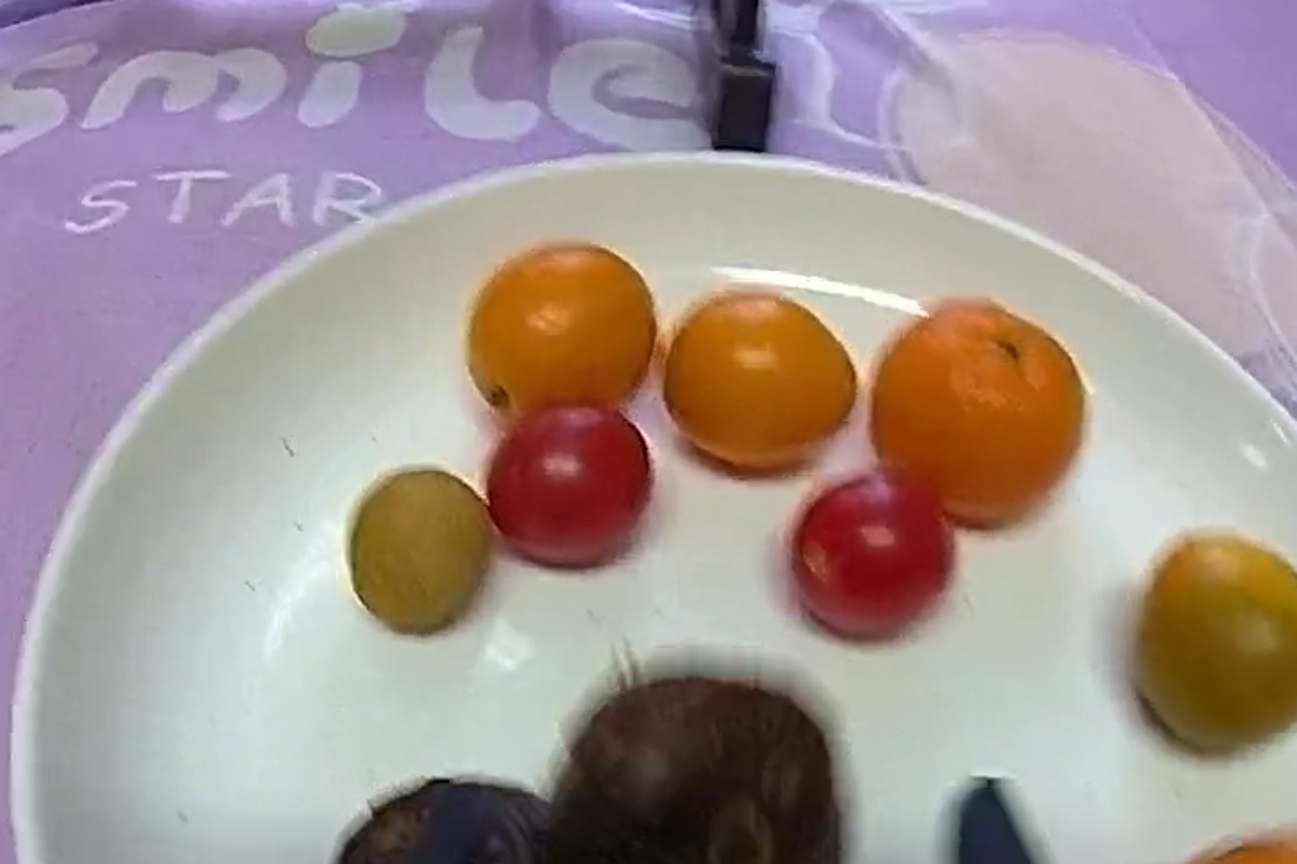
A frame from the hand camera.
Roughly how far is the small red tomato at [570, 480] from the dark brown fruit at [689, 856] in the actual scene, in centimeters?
9.1 cm

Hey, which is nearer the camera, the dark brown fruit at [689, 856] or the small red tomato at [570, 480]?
the dark brown fruit

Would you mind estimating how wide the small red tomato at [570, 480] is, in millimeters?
29 mm

